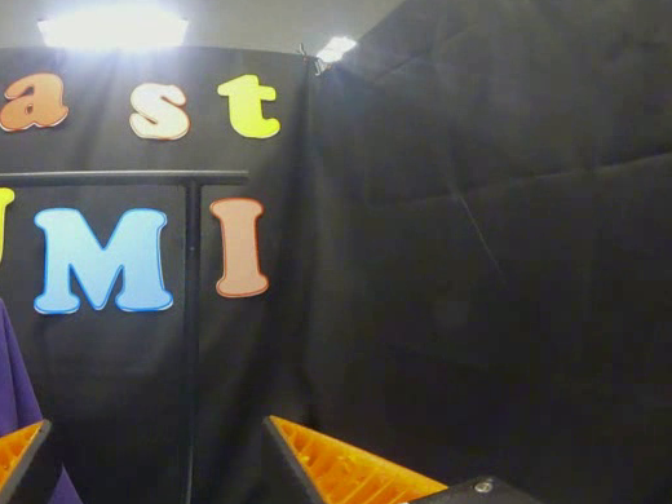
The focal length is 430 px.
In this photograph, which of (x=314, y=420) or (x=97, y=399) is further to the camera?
(x=314, y=420)

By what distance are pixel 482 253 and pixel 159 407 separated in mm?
862

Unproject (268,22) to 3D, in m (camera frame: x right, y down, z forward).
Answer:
(-0.346, -1.981, 2.756)

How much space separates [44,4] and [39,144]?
78.64 inches

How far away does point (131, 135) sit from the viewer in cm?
101.7

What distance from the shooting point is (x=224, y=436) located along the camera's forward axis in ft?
3.470

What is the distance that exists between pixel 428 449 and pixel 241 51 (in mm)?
1397

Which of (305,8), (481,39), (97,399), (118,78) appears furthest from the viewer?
(305,8)

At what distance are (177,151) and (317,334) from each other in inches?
27.26

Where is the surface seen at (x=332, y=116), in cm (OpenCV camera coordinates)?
(1.4, -44.7, 119.7)

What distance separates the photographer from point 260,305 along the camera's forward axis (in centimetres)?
111.3

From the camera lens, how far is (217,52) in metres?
1.203

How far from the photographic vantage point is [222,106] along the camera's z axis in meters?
1.159

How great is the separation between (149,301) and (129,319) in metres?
0.073

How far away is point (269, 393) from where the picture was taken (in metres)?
1.119

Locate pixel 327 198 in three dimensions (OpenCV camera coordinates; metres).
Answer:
(-0.020, -0.170, 1.185)

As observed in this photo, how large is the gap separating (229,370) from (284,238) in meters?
0.436

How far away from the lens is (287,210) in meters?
1.173

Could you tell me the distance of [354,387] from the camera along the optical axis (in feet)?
3.357

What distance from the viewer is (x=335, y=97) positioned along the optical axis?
1189mm

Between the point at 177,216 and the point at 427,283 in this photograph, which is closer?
the point at 427,283

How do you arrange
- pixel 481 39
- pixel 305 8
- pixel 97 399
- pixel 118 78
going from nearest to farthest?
pixel 481 39
pixel 97 399
pixel 118 78
pixel 305 8
